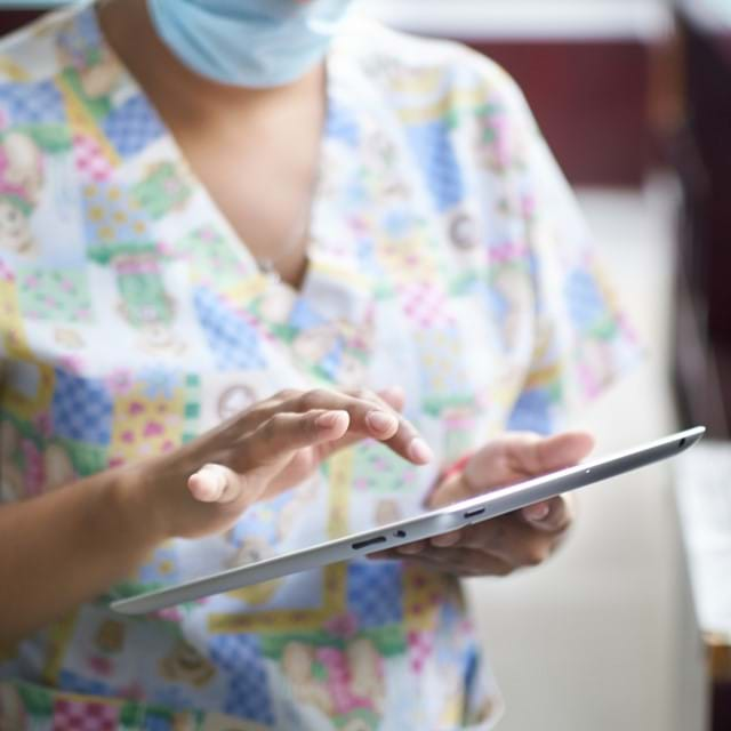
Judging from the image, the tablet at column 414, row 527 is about 23.5 centimetres long.
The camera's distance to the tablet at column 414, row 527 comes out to 78.1 centimetres.
